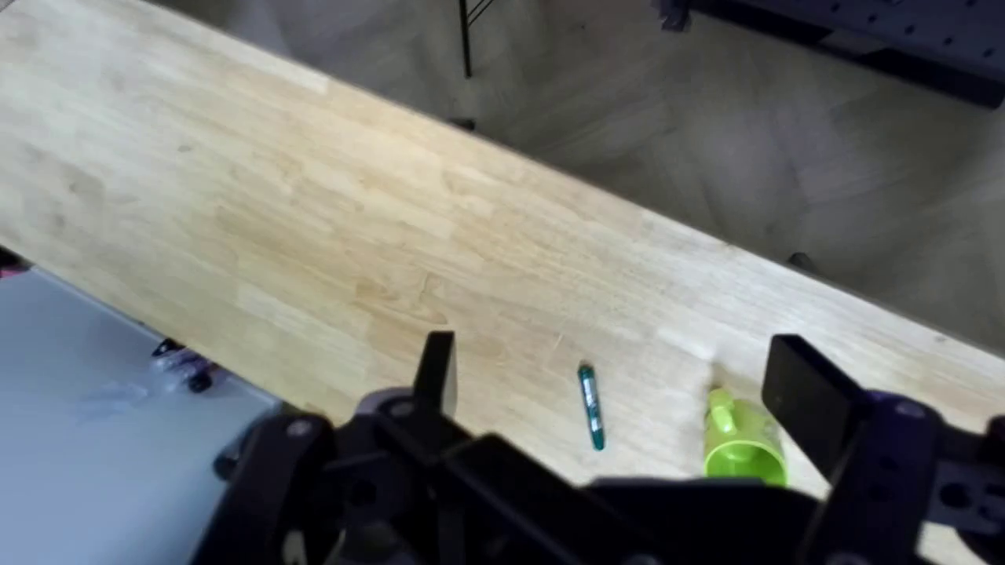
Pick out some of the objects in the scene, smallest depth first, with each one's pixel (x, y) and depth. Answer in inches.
lime green mug: [742, 439]; 23.7 in
green marker: [586, 373]; 28.6 in

